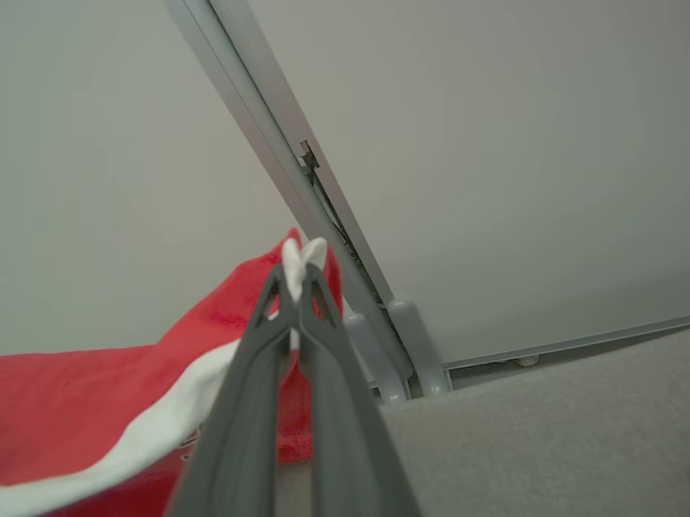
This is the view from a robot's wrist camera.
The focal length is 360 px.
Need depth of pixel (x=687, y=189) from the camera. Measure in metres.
0.431 m, roughly.
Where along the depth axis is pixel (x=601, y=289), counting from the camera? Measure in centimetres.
That's 52.1 cm.
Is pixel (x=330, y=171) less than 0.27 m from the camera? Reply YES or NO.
NO
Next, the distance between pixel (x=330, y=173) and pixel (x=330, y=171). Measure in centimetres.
About 0.3 cm.
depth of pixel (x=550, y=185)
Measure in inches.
The camera is 16.9 in from pixel (x=550, y=185).
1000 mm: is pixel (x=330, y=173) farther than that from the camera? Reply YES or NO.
NO
